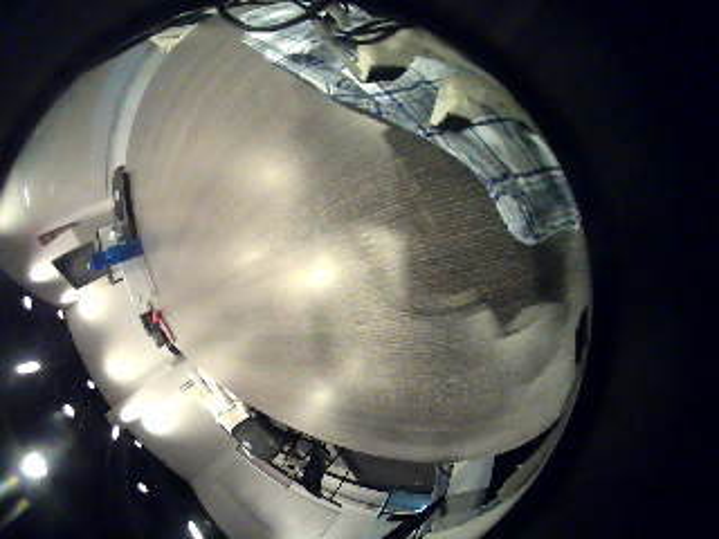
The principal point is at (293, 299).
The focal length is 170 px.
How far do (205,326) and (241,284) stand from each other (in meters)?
0.199

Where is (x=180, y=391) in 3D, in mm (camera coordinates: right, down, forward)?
(-2904, 2434, 3531)

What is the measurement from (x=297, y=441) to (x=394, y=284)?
1.590m

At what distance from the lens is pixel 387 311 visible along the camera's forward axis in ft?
0.324

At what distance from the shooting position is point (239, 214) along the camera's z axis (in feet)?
0.459

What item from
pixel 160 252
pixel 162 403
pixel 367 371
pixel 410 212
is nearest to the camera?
pixel 410 212

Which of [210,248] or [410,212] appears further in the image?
[210,248]

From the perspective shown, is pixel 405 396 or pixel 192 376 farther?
pixel 192 376

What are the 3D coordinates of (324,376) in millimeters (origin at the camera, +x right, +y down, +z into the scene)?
(33, 79, 162)

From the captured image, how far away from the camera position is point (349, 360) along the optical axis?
0.134 m

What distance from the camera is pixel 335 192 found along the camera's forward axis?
87mm

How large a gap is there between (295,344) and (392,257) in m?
0.121

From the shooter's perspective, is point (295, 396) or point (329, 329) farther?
point (295, 396)

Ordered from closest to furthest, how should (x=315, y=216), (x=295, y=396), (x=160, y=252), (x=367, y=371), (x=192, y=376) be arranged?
(x=315, y=216) → (x=367, y=371) → (x=295, y=396) → (x=160, y=252) → (x=192, y=376)

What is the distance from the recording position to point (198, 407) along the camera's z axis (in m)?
3.634

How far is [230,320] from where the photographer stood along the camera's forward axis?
0.765 feet

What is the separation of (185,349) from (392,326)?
0.790 metres

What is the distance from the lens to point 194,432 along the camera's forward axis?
325.3 cm

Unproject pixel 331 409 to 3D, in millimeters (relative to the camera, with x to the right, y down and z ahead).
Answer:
(49, 138, 182)

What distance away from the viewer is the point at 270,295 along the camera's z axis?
0.159 m

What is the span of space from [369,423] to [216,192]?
301mm

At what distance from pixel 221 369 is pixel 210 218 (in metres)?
0.362

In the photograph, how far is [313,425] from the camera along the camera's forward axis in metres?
0.232
